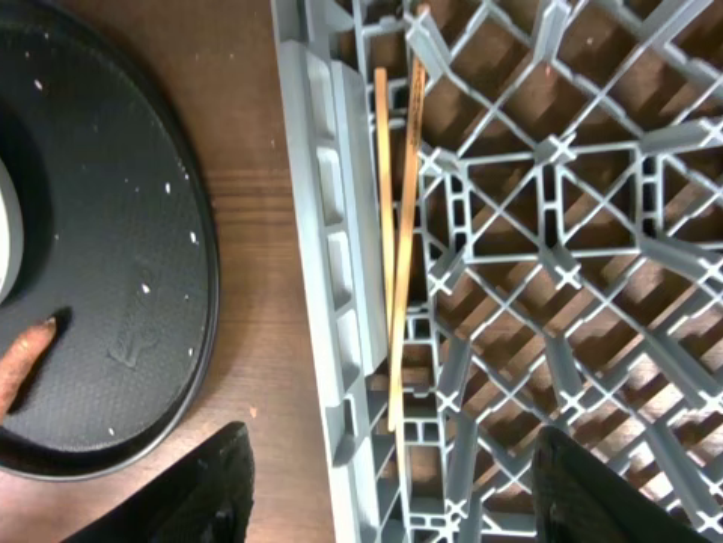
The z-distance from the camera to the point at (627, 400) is 283 mm.
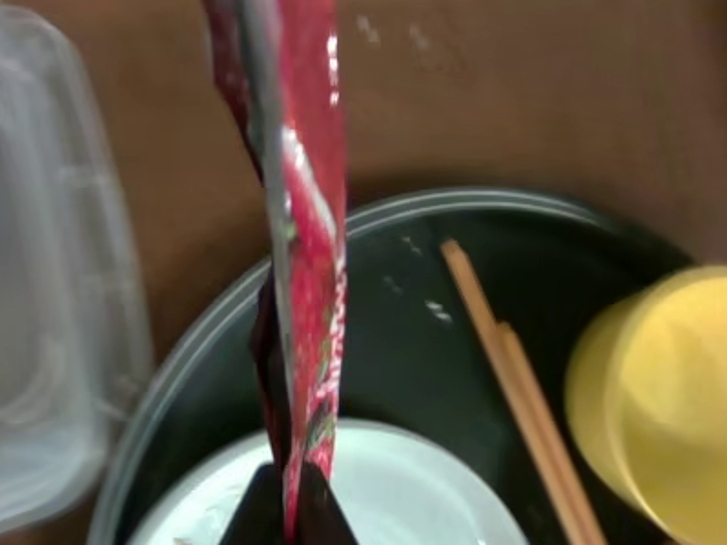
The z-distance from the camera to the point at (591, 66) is 333 mm.
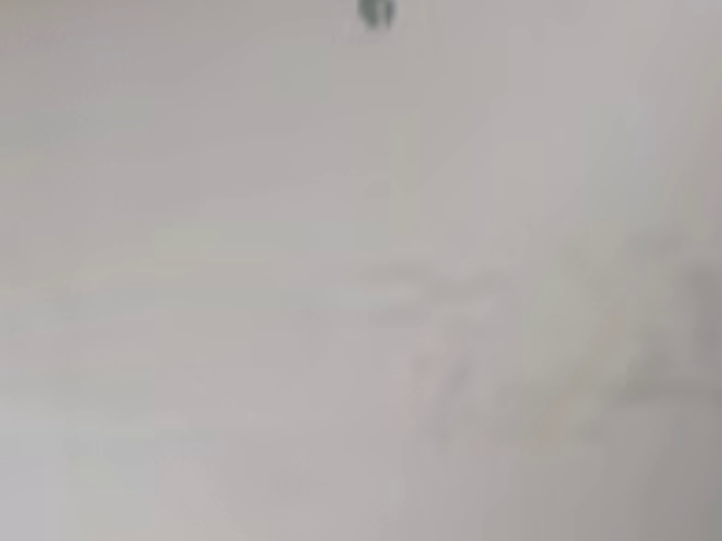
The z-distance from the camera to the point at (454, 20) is 592 mm.
